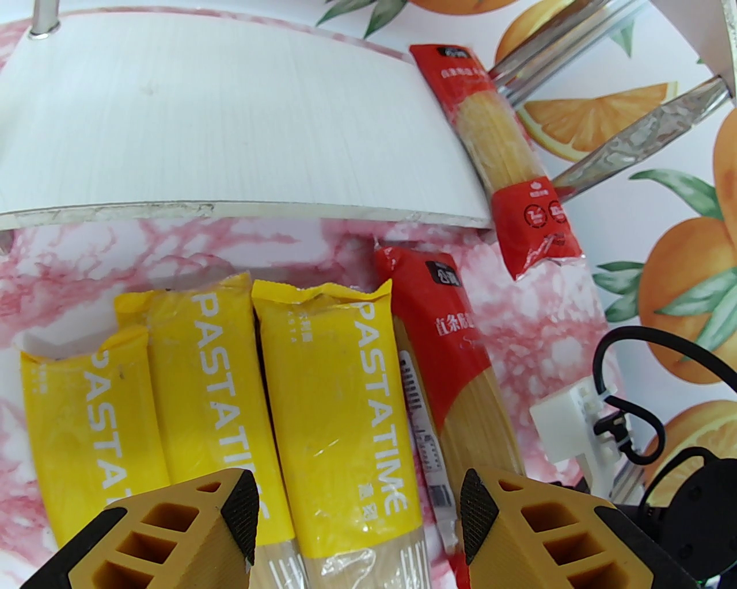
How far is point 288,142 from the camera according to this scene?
0.232m

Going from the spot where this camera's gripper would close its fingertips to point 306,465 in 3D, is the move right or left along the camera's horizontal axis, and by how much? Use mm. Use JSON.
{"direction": "left", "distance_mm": 22}

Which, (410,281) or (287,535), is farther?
(410,281)

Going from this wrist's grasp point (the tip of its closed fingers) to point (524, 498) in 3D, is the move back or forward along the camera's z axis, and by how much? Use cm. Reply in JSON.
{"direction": "back", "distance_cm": 2.2}

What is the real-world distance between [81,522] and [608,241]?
2.470ft

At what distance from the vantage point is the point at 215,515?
65mm

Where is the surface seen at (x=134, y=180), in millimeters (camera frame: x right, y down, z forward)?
(-117, -61, 171)

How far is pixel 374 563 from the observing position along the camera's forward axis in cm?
17.7

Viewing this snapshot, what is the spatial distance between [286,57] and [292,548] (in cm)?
34.0

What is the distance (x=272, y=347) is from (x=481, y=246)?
279 millimetres

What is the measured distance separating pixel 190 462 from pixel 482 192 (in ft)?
1.015

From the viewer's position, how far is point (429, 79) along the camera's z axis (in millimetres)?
353

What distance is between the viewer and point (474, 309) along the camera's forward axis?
36.5 centimetres

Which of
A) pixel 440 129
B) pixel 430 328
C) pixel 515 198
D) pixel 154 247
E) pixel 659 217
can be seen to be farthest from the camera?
pixel 659 217

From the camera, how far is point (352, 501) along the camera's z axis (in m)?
0.188

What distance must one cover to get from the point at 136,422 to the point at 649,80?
0.795 meters

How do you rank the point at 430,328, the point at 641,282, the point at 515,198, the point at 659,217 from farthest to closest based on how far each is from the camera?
the point at 641,282 > the point at 659,217 > the point at 515,198 > the point at 430,328

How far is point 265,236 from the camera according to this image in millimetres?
277

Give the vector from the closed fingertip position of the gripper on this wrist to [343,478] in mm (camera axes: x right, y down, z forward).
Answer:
(-2, 51, 99)

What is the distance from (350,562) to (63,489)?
6.32 inches

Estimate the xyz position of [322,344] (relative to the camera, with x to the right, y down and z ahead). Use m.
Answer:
(-0.019, 0.026, 0.212)

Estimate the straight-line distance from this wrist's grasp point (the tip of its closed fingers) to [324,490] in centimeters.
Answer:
11.0

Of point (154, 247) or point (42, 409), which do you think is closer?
point (42, 409)

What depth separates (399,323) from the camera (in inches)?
10.86

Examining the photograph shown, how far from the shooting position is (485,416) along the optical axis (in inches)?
9.70

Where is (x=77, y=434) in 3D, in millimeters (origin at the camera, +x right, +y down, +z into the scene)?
(-141, 69, 145)

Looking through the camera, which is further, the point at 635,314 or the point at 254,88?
the point at 635,314
